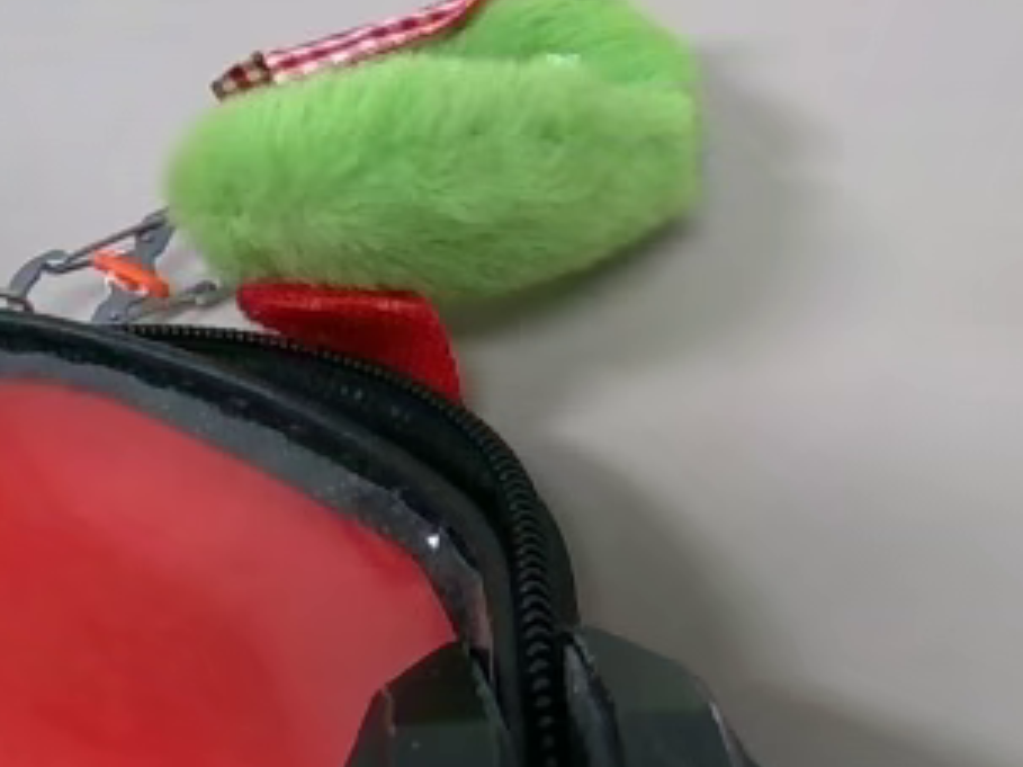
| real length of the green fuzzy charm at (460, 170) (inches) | 2.5 |
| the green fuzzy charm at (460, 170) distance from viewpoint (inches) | 5.7 |
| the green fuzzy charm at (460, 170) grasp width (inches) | 1.1 |
